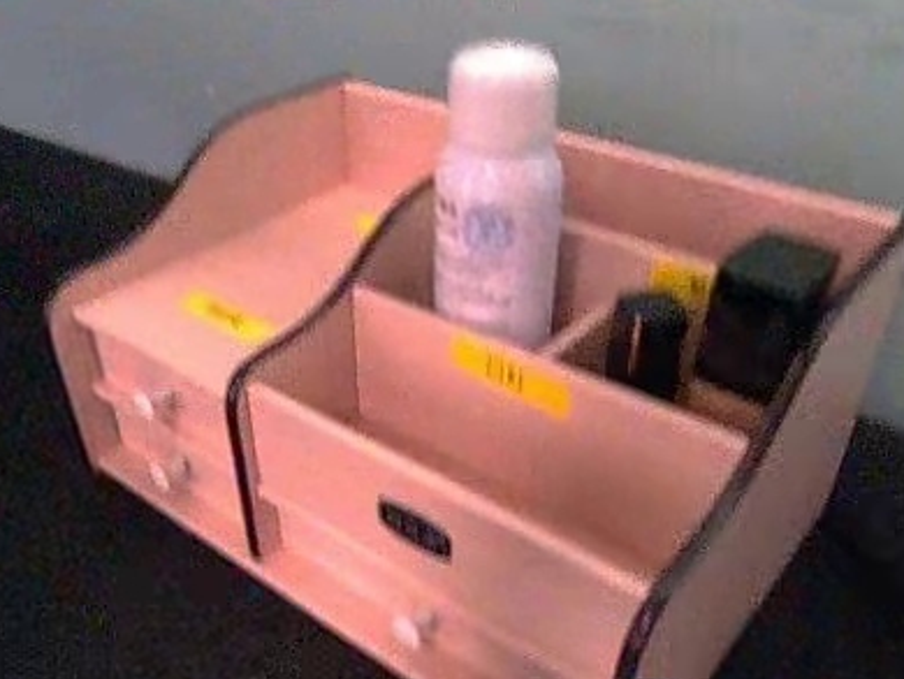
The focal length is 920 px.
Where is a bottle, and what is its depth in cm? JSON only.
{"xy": [497, 181], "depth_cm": 29.6}
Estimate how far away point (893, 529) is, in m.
0.38
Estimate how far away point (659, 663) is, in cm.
25.3
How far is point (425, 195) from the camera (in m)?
0.36
